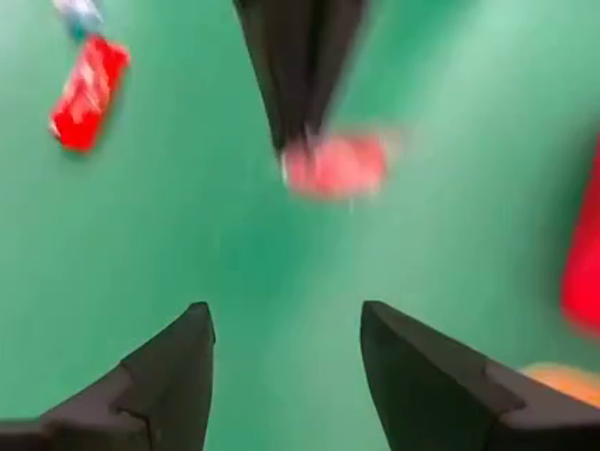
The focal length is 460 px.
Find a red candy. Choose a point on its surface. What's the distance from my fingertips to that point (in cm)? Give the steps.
Where the fingertips would meet: pixel (285, 331), depth ≈ 10.9 cm
Red candy: pixel (78, 114), depth ≈ 31.1 cm
Forward = object depth − fingertip depth = 31.1 − 10.9 = 20.2 cm
Right of the fingertips ≈ -12.1 cm
Down from the fingertips ≈ -11.3 cm
Distance = √(forward² + right² + down²) = √(20.2² + (-12.1)² + (-11.3)²) = 26.1 cm
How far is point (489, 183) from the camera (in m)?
0.307
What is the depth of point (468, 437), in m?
0.064
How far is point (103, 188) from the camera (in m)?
0.309
